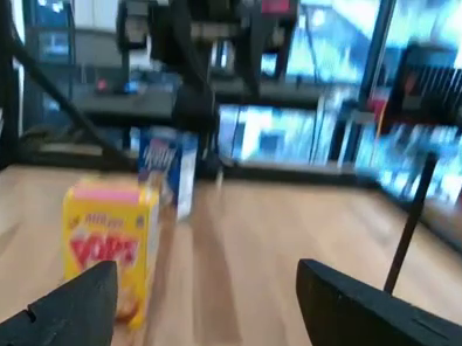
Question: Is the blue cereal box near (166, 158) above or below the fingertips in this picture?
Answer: above

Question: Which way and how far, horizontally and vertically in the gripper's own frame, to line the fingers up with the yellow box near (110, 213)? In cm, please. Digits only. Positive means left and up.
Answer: (+6.4, -5.6)

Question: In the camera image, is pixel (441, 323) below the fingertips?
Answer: yes

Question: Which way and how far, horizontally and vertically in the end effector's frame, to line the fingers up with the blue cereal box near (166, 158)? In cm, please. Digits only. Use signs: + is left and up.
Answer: (+2.5, -6.5)

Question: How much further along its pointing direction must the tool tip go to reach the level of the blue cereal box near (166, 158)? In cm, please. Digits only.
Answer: 43.2

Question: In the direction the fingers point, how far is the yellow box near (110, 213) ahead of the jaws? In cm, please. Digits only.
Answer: 19.3

